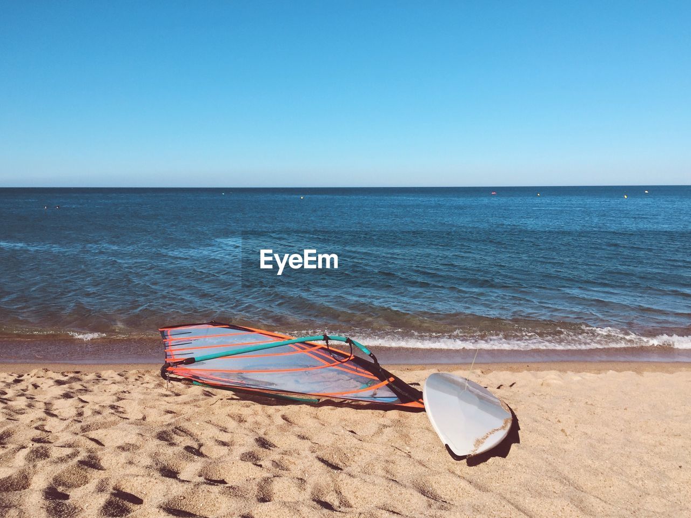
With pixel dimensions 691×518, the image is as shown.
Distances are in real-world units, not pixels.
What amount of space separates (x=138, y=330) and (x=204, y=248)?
14935 mm

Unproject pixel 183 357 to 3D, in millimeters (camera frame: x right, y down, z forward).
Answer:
(-2864, 1745, 6939)

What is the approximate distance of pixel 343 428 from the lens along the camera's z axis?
18.3 feet

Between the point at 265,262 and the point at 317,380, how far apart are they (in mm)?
15744

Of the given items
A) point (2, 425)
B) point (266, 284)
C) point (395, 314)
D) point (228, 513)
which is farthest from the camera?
point (266, 284)

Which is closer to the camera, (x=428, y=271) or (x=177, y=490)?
(x=177, y=490)

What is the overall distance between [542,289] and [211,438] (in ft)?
48.0

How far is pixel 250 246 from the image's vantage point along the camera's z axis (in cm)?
2745

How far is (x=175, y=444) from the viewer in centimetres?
481

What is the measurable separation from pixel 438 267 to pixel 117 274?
15376 millimetres

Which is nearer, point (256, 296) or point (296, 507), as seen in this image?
point (296, 507)

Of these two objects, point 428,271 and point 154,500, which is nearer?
point 154,500

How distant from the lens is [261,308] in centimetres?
1385

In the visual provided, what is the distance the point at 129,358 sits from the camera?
31.9 ft

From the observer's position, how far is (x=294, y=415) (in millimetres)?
5995

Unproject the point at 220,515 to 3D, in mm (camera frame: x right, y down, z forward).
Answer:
(-1122, 2294, 3504)

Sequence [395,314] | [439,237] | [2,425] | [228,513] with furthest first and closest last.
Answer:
[439,237] > [395,314] > [2,425] > [228,513]

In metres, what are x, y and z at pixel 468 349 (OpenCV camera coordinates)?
(3.29, 2.44, 10.51)

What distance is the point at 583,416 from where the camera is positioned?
6.10 metres

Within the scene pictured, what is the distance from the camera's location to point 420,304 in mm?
13900

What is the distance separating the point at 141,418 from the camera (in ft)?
18.4

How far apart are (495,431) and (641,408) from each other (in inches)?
130

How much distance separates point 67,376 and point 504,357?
9.87 meters
